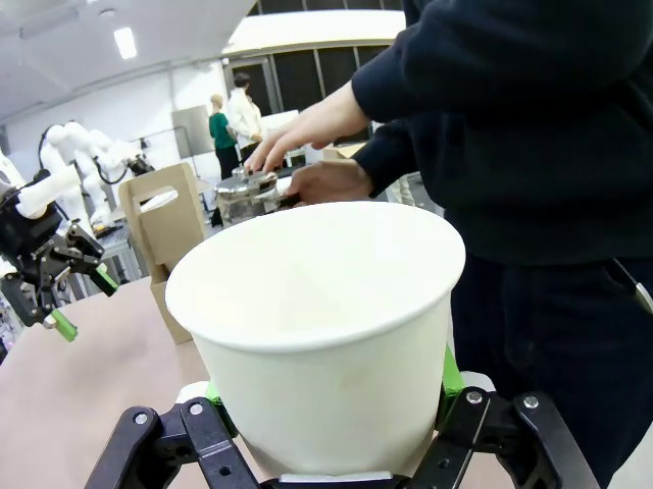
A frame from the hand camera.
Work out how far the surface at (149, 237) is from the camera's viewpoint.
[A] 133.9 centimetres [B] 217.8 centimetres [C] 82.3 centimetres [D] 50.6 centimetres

D

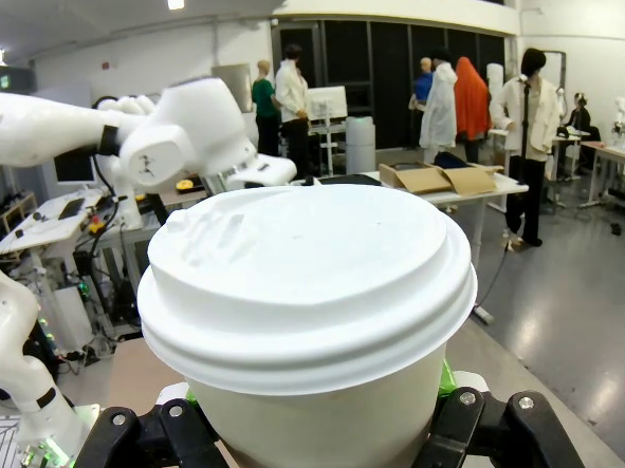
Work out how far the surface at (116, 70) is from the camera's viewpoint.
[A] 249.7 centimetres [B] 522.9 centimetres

B

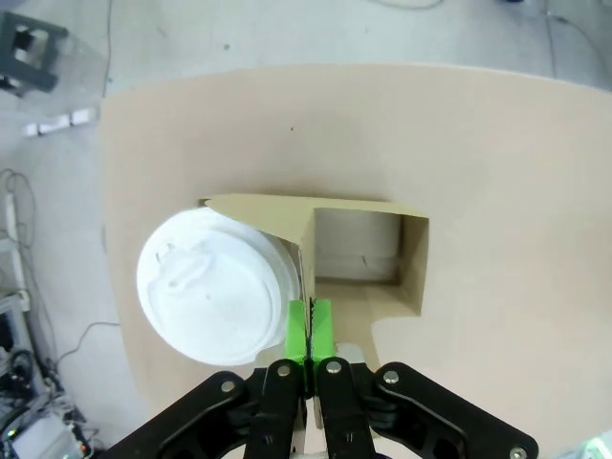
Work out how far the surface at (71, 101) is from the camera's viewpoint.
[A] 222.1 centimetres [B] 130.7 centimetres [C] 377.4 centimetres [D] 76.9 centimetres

B

